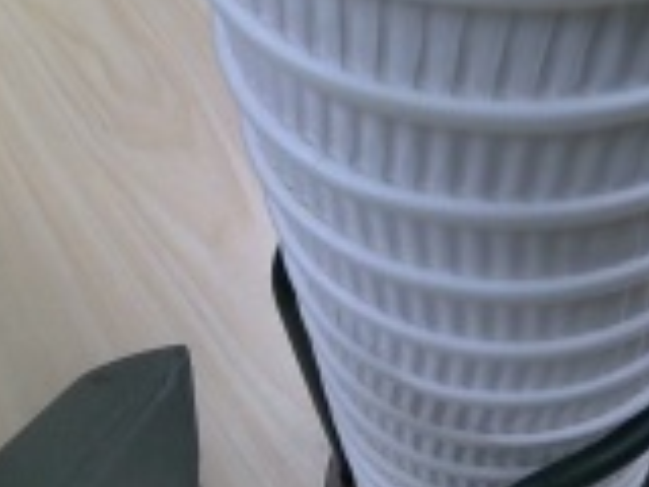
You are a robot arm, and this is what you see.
The camera sees the spot at pixel (91,111) at a depth of 400 mm.
The spot at pixel (131,217) is at a depth of 362 mm.
As far as I can tell, the spot at pixel (62,371) is 325 mm from the camera.
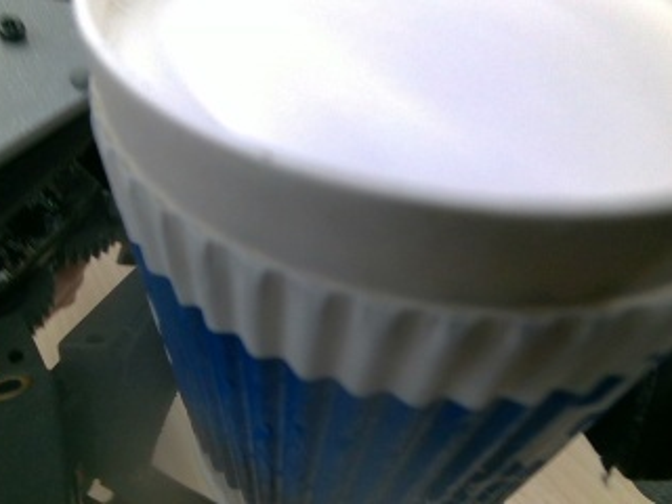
The camera sees the spot at pixel (11,286) at a depth of 118 mm.
The spot at pixel (45,234) is at a depth of 123 mm.
As far as I can tell, the spot at pixel (15,242) is 118 mm from the camera.
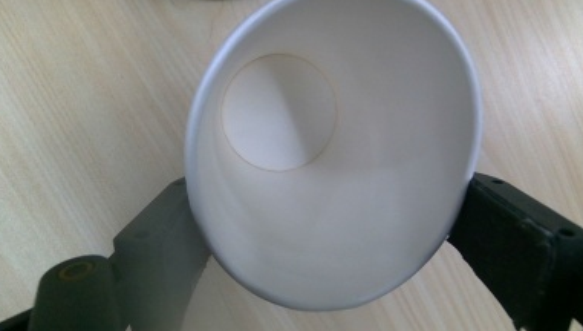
The camera sees the spot at pixel (16,166) at a depth of 157 mm.
The spot at pixel (493,37) is at a depth of 207 mm.
As far as I can tell, the spot at pixel (412,100) is 97 mm from the camera.
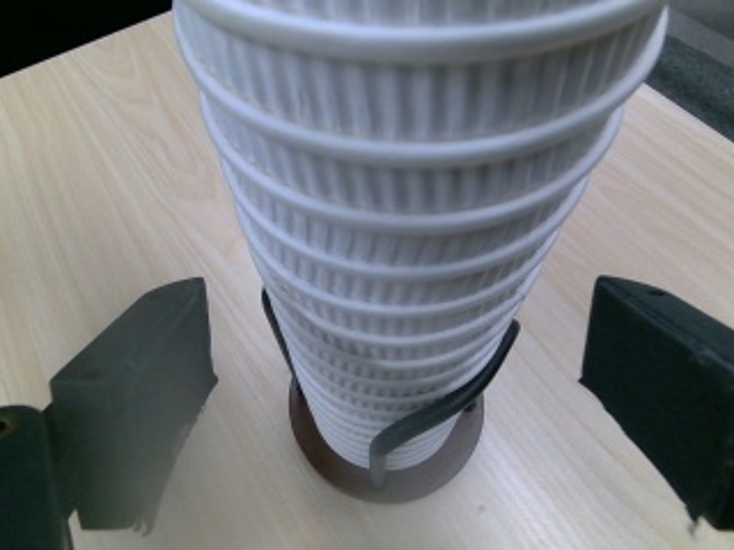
The camera sees the spot at pixel (180,496) at a depth of 263 mm.
The spot at pixel (469,413) is at a depth of 271 mm.
As far as I can tell, the spot at pixel (205,420) is 283 mm from the camera.
